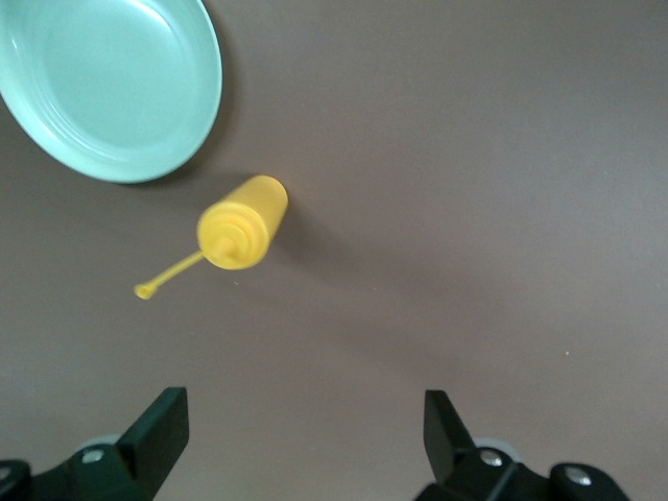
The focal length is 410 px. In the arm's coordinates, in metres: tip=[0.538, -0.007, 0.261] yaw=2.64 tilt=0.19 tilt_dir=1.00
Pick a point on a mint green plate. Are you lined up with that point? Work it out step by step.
Mint green plate: pixel (112, 82)
Spot straight below the gripper: (326, 234)
Gap right in the picture ≈ -0.194 m
Gap up in the picture ≈ 0.148 m
Picture right, in the arm's axes = (cos(yaw), sin(yaw)) = (cos(2.64), sin(2.64)) = (-0.877, 0.481)
Picture up, in the arm's axes = (-sin(yaw), cos(yaw)) = (-0.481, -0.877)
Move = gap right × picture right + gap up × picture up = -0.194 × (-0.877, 0.481) + 0.148 × (-0.481, -0.877) = (0.099, -0.223) m
New position = tip + move = (0.538, -0.007) + (0.099, -0.223) = (0.637, -0.230) m
Distance to move = √(0.099² + (-0.223)²) = 0.244 m
Lined up (within 0.02 m)? 0.244 ≥ 0.02, so no
